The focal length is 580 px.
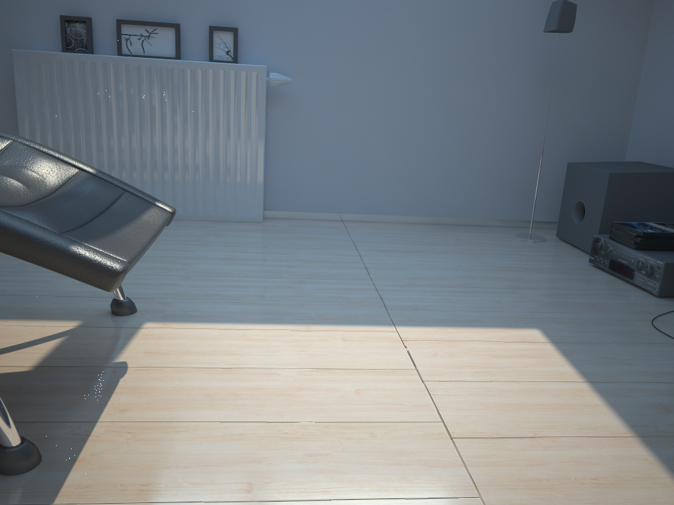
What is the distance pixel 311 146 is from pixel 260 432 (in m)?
2.16

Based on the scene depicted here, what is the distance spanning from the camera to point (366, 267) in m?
2.40

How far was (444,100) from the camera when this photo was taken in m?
3.15

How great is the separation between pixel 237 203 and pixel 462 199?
4.13ft

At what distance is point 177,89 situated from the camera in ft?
9.45

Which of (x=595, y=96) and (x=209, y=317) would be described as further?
(x=595, y=96)

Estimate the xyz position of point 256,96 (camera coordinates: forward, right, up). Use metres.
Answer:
(2.93, -0.40, 0.78)

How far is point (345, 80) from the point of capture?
10.1 feet

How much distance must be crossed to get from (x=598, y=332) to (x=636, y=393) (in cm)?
41

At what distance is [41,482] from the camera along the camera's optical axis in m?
1.01

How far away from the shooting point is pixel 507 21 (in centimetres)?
307

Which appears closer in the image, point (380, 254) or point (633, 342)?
point (633, 342)

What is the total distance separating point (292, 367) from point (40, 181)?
0.76 m

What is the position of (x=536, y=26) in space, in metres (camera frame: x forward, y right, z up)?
(3.09, 1.06, 1.20)

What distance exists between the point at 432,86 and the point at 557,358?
6.23 ft

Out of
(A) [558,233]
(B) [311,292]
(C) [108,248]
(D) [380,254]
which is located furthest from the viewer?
(A) [558,233]

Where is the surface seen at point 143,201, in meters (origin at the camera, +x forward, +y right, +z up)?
(1.56, -0.52, 0.14)

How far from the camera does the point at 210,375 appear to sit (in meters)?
1.42

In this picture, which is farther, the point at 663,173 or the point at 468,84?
the point at 468,84

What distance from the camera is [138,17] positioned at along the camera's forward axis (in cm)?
289

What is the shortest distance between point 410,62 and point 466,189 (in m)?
0.76

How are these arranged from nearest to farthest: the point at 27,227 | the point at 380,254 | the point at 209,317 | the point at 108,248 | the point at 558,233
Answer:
the point at 27,227, the point at 108,248, the point at 209,317, the point at 380,254, the point at 558,233

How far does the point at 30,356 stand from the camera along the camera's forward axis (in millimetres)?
1469
